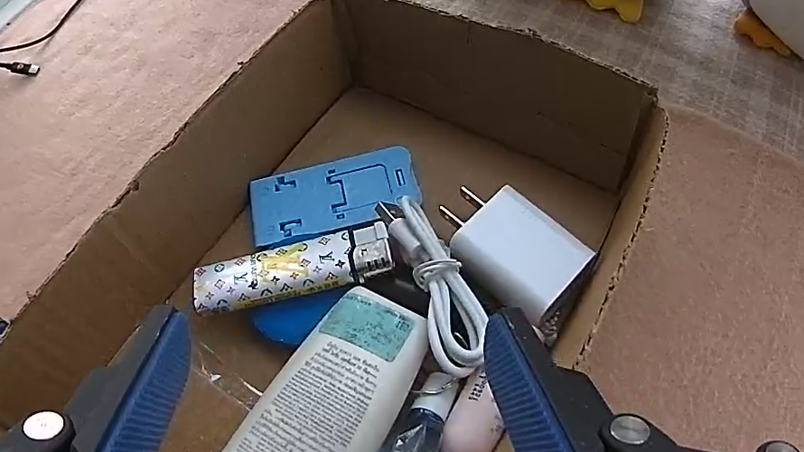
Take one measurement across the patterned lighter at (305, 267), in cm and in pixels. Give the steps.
True span ≈ 8.0 cm
Opposite edges: (193, 294), (389, 247)
Span in pixels = √((389 - 193)² + (294 - 247)²) = 202 px
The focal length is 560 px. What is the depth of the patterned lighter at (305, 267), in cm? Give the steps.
Depth = focal length × true span / span in pixels = 560 × 8.0 / 202 = 22.2 cm
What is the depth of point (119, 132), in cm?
32.7
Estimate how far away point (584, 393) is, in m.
0.084
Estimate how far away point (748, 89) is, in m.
0.250
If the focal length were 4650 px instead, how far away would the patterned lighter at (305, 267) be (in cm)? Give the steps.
Depth = focal length × true span / span in pixels = 4650 × 8.0 / 202 = 184.2 cm
